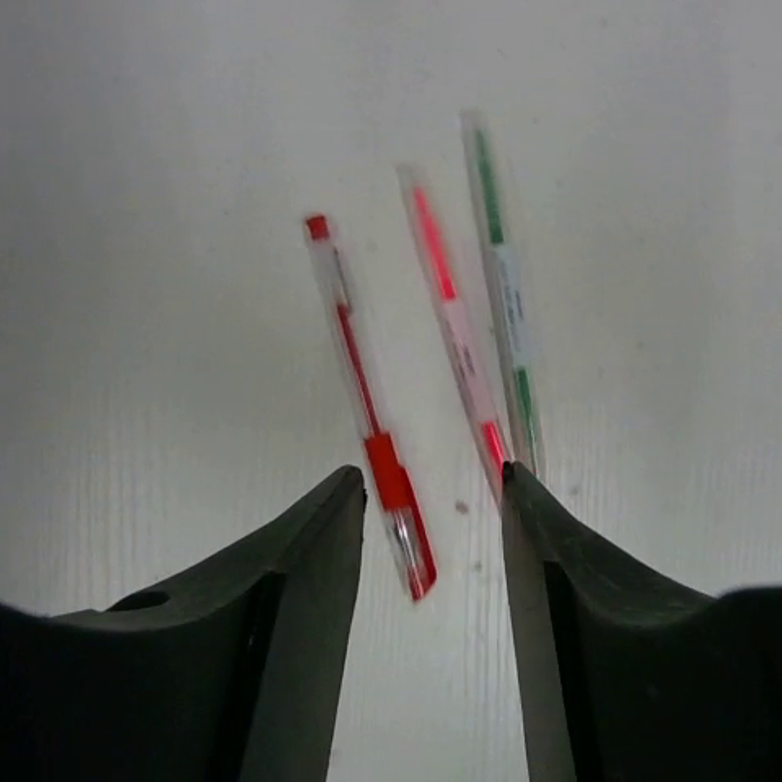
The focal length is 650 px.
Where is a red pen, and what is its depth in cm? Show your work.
Pixel: (412, 553)
Edge pixels: (312, 215), (425, 593)
Apparent size = √((425 - 312)² + (593 - 215)²) = 395 px
Actual size ≈ 15.0 cm
Distance from the camera = focal length · actual size / apparent size = 650 · 15.0 / 395 = 24.7 cm
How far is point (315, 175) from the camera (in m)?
0.243
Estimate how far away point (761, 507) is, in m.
0.275
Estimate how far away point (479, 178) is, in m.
0.254
